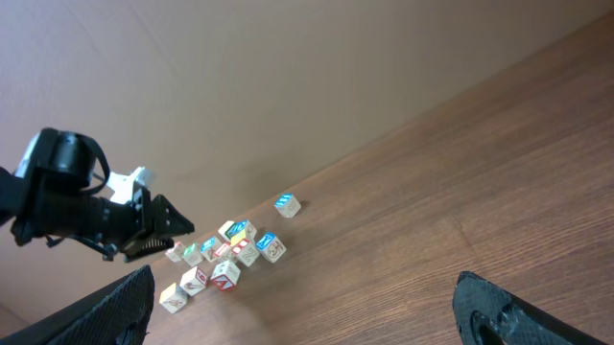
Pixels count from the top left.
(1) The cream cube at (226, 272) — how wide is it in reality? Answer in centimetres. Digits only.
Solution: 3.8
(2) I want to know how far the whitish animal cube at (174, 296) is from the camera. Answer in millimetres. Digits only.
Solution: 505
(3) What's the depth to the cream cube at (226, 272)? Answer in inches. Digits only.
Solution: 18.4
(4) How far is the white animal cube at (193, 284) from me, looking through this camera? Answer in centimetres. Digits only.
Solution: 51.3
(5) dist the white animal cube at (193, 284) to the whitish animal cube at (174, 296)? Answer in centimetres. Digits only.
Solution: 3.5
